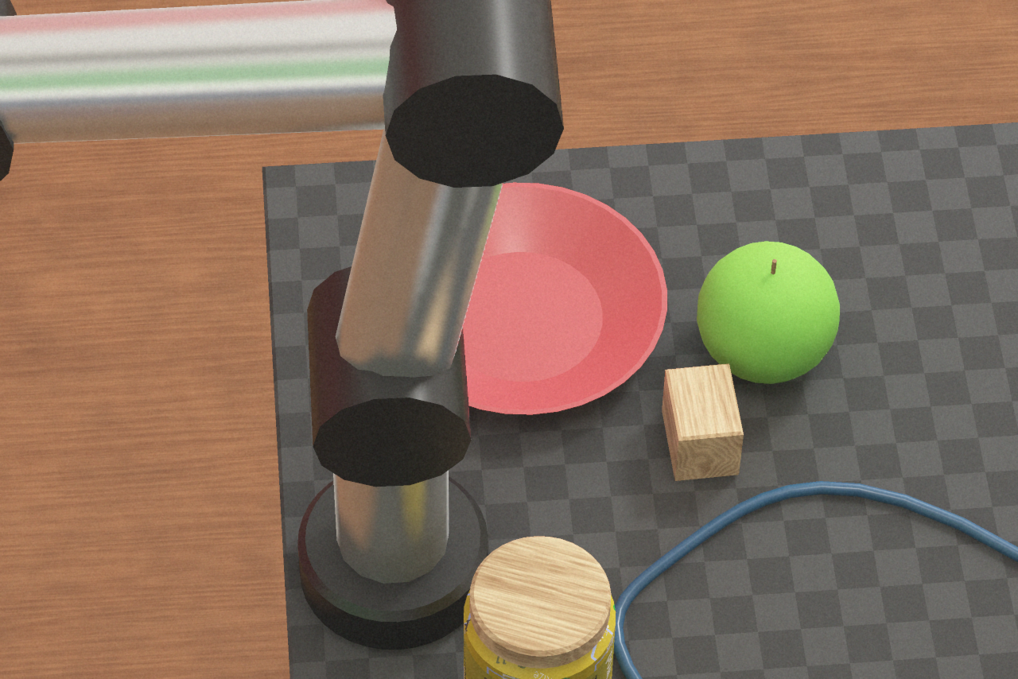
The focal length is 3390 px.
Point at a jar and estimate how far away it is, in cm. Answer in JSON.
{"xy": [539, 614], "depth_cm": 161.5}
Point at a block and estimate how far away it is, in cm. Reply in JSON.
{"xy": [702, 422], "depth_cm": 176.8}
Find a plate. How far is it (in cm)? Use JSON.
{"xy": [559, 303], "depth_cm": 185.8}
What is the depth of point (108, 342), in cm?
294.1
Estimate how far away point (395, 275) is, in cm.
151.4
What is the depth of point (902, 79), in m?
3.129
